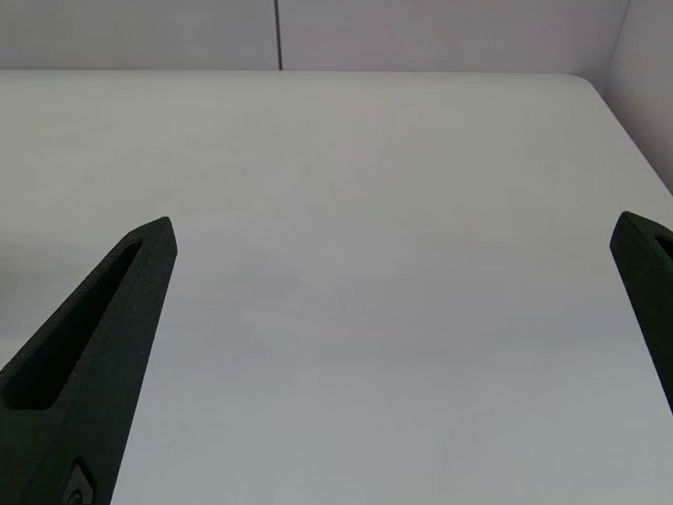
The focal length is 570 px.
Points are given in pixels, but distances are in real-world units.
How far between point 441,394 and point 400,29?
480 millimetres

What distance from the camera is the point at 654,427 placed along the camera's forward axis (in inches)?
12.24

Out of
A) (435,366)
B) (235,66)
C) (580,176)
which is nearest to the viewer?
(435,366)

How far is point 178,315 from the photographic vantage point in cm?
38.1

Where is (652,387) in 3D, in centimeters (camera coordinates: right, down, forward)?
(18.7, 8.0, 33.2)

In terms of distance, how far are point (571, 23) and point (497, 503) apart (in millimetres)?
573

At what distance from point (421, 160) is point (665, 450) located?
0.320 m

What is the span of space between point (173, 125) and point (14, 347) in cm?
30.6

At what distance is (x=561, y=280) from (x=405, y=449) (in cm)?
18.2

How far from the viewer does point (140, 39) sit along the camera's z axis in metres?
0.679

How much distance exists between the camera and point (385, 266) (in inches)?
16.43

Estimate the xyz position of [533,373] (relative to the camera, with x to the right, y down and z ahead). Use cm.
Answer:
(11.9, 7.4, 34.1)

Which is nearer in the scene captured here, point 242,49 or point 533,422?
point 533,422

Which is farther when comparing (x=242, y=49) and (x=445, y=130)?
(x=242, y=49)

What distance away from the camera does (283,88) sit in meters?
0.660

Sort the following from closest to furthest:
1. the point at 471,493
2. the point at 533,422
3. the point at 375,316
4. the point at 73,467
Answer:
1. the point at 73,467
2. the point at 471,493
3. the point at 533,422
4. the point at 375,316

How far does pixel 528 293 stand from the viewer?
0.395 metres

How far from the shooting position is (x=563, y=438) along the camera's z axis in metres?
0.306

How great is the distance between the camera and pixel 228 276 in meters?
0.410

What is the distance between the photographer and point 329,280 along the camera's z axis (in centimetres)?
40.6

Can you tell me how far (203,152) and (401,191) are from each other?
197mm

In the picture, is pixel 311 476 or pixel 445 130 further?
pixel 445 130

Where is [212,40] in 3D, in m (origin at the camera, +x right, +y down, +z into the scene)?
(-0.148, -0.253, 0.679)
